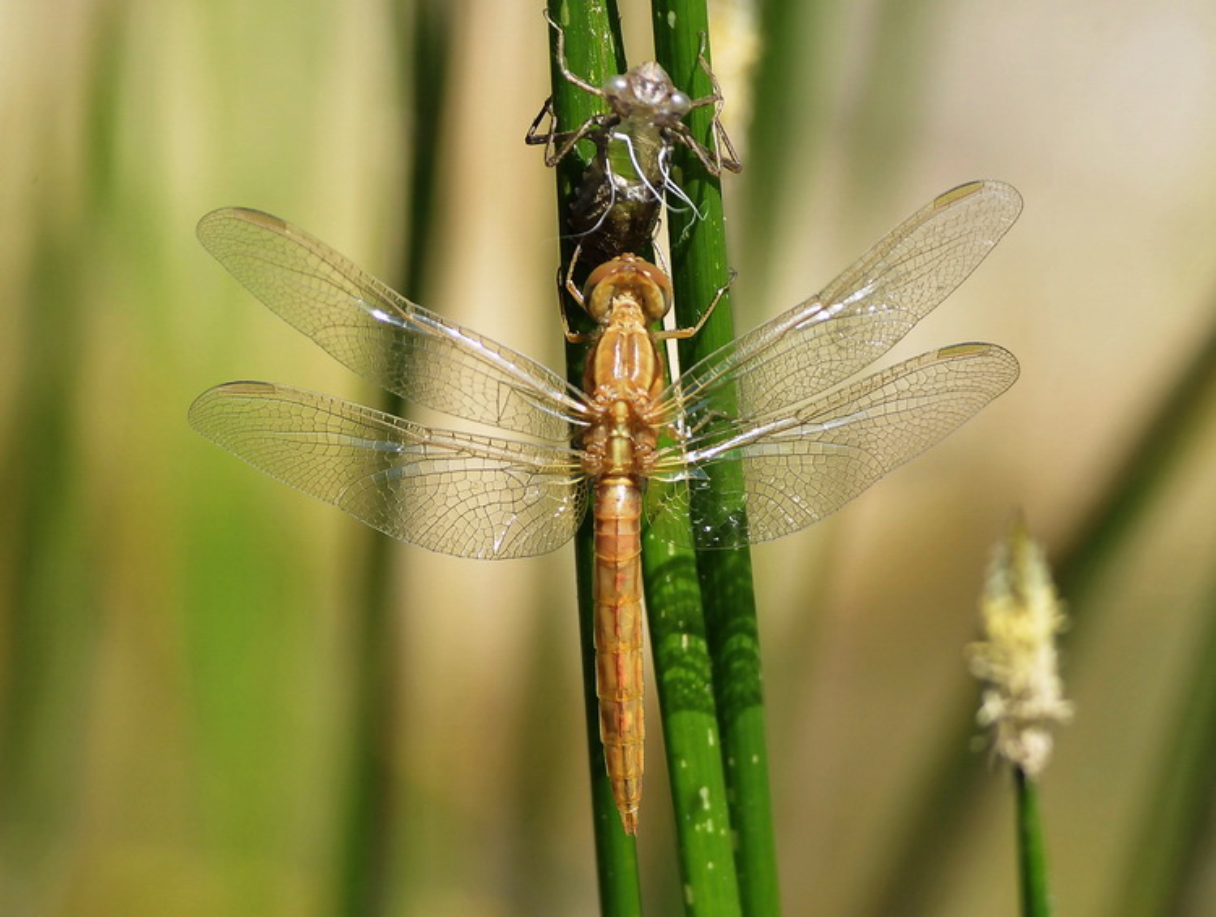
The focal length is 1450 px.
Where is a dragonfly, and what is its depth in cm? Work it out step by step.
Pixel: (612, 415)
Endpoints: (203, 435), (1014, 376)
Size in pixels = √((1014 − 203)² + (435 − 376)²) = 813 px
True size ≈ 5.8 cm
Distance = focal length × true size / size in pixels = 1450 × 5.8 / 813 = 10.3 cm
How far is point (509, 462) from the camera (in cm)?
10.6
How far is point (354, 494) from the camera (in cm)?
10.3
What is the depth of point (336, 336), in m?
0.104
